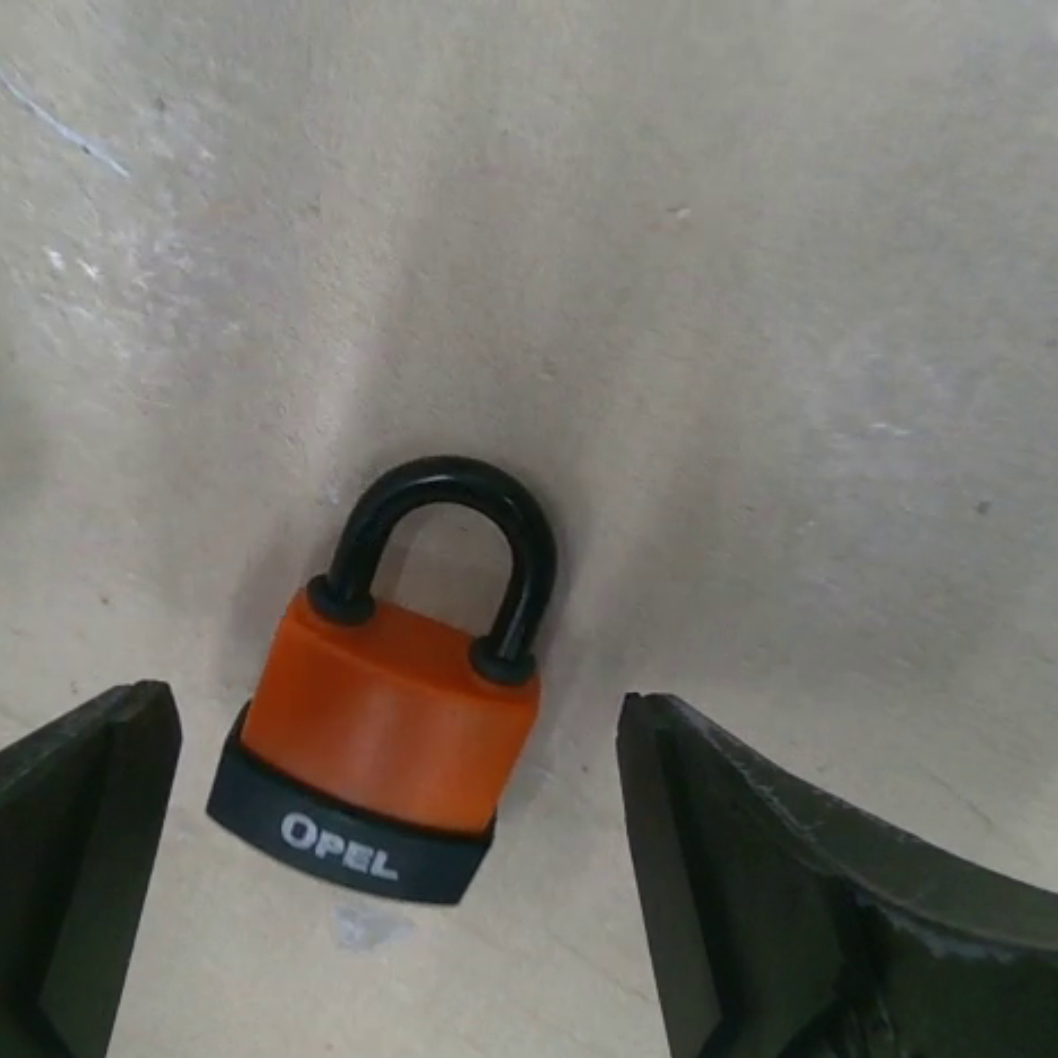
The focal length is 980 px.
**Tell me if the orange-bodied padlock is wider than 0.7 inches. Write 1 for yes and 0 for no.**
1

